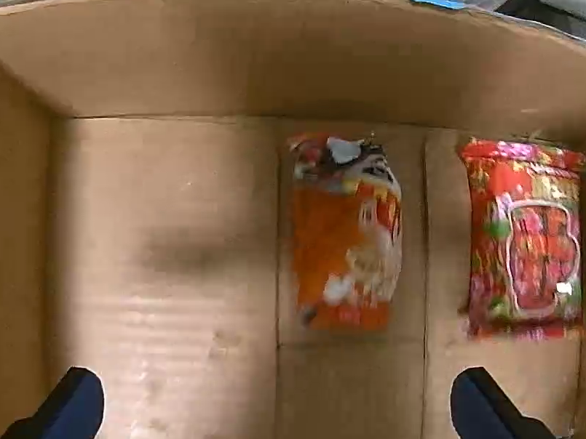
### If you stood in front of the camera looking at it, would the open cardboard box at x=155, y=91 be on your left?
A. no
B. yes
A.

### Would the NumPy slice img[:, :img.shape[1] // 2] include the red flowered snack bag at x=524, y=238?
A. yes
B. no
B.

